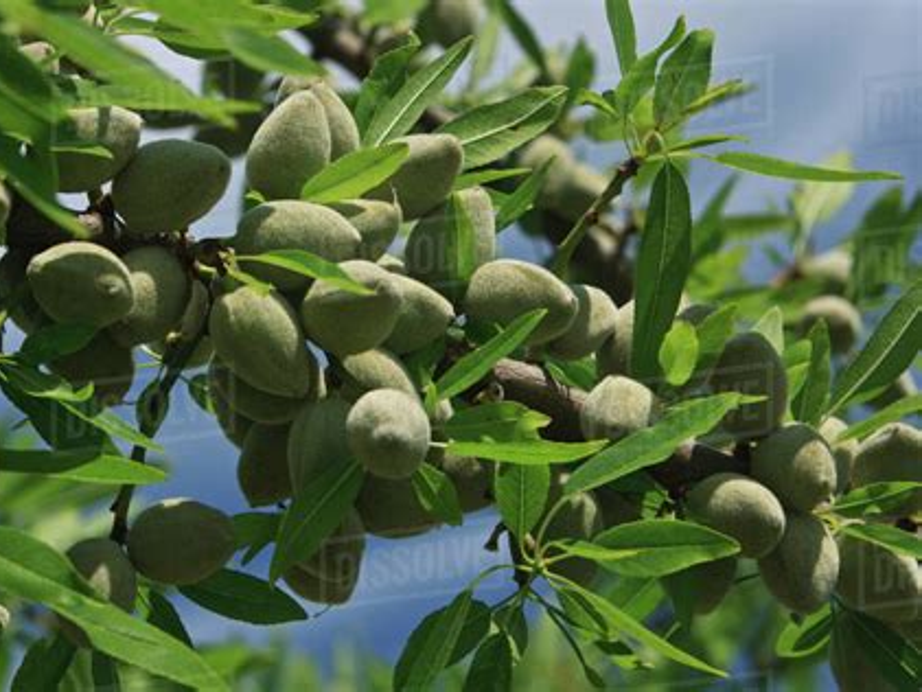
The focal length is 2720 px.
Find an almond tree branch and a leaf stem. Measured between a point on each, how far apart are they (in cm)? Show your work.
Almond tree branch: at (570, 425), depth ≈ 90.4 cm
Leaf stem: at (592, 215), depth ≈ 93.9 cm
Difference in the image plane ≈ 7.2 cm
Depth difference = 93.9 - 90.4 = 3.5 cm
Distance = sqrt(difference in the image plane^2 + depth difference^2) = sqrt(7.2^2 + 3.5^2) = 8.0 cm
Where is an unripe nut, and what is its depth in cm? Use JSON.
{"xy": [180, 541], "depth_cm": 84.7}
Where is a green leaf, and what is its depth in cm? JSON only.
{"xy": [660, 268], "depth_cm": 92.9}
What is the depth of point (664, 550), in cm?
86.6
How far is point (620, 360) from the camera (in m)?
0.935
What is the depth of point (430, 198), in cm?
89.7
